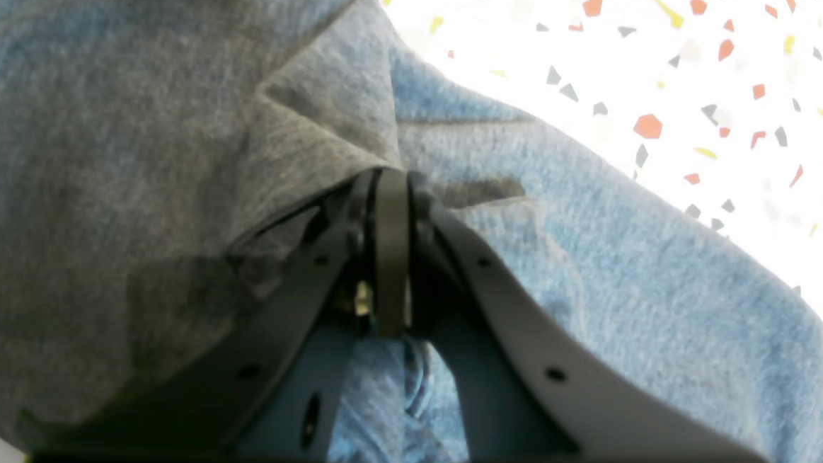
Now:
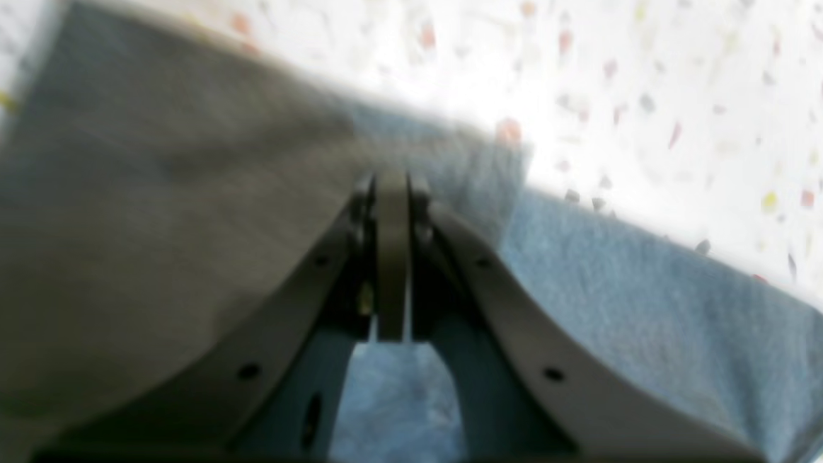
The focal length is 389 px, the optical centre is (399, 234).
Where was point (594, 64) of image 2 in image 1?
[750, 87]
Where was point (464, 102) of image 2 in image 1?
[623, 88]
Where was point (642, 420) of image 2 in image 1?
on the gripper
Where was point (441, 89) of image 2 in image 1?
[604, 68]
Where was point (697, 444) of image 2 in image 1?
on the gripper
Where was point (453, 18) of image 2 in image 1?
out of view
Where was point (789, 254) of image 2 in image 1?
out of view
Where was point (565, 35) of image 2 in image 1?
[731, 49]
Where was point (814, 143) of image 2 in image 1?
out of view
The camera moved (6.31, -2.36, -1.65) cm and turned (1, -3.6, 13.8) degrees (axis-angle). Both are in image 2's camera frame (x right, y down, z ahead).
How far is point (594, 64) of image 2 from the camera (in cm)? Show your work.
In image 1: (750, 87)
Lens distortion: small
Without the rotation = (750, 87) rotated by (-1, 3.6, -13.8) degrees = (745, 0)
Parallax in x = 745 - 594 = 151 px
Pixels from centre = 745 - 399 = 346 px
Depth = (focal length * move right - pixels from centre * move ahead) / parallax = (389 * 6.31 - 346 * (-1.65)) / 151 = (2454.59 - (-570.9)) / 151 = 3025.49 / 151 = 20.0 cm
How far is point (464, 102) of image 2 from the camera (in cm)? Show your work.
In image 1: (623, 88)
Lens distortion: small
Without the rotation = (623, 88) rotated by (-1, 3.6, -13.8) degrees = (612, 37)
Parallax in x = 612 - 464 = 148 px
Pixels from centre = 612 - 399 = 213 px
Depth = (focal length * move right - pixels from centre * move ahead) / parallax = (389 * 6.31 - 213 * (-1.65)) / 148 = (2454.59 - (-351.45)) / 148 = 2806.04 / 148 = 19.0 cm
